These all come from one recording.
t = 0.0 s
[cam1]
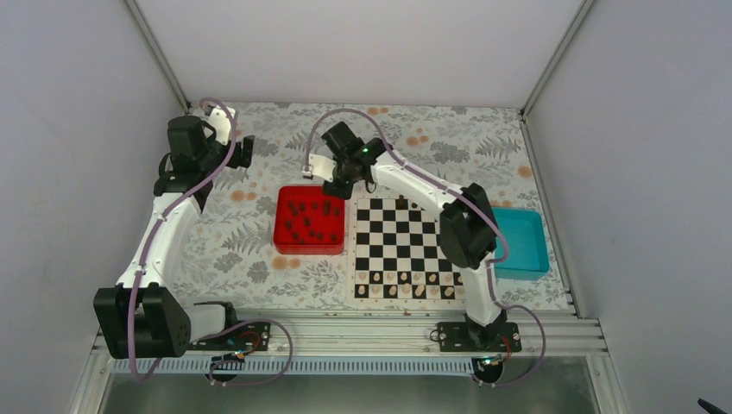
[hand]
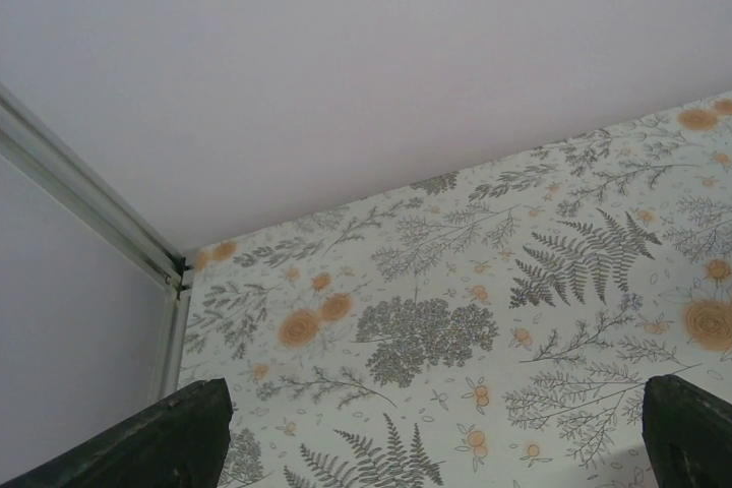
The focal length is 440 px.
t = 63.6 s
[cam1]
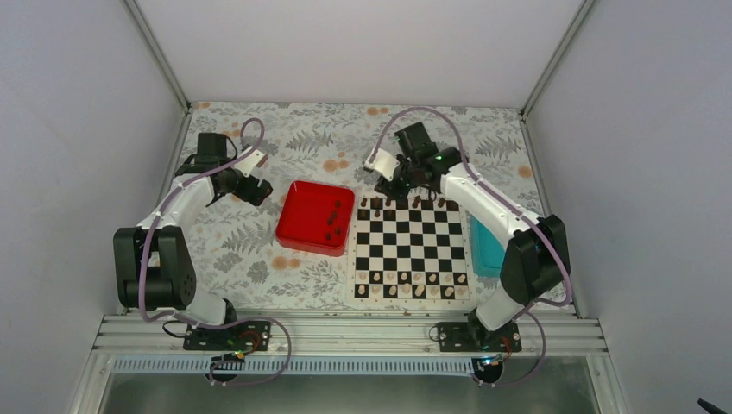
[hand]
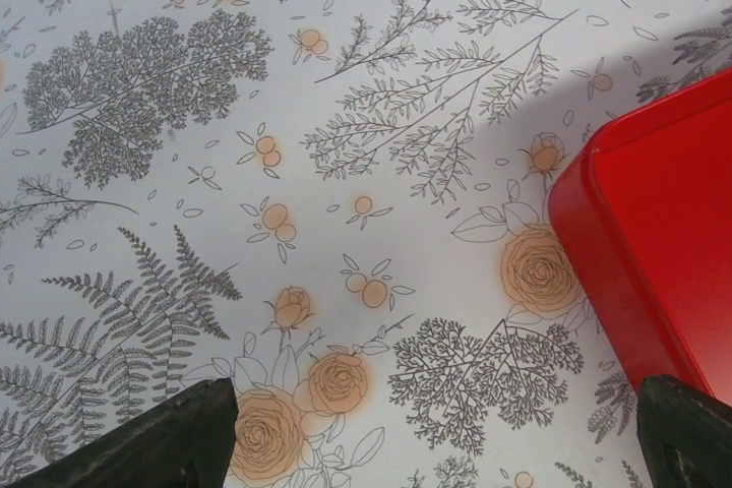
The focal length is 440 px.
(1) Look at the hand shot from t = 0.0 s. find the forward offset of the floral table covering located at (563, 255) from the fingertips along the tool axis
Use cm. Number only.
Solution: 30.9
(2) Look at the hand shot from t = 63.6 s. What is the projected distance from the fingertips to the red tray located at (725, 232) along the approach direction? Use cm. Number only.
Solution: 11.1
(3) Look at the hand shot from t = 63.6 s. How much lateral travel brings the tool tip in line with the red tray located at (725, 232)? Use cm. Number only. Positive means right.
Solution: 13.2
